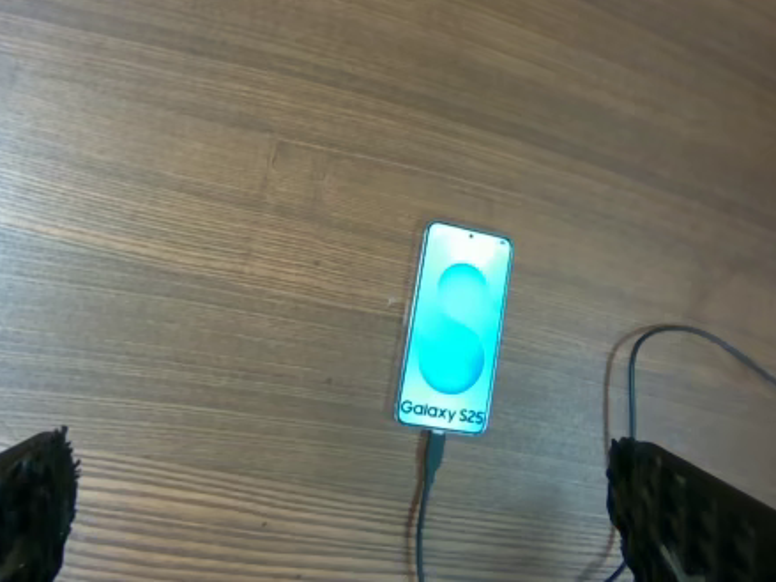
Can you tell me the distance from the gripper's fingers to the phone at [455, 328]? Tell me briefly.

32.8 centimetres in a straight line.

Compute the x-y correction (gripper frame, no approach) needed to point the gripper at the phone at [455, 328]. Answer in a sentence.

Move 7.4 centimetres to the right and 15.1 centimetres down.

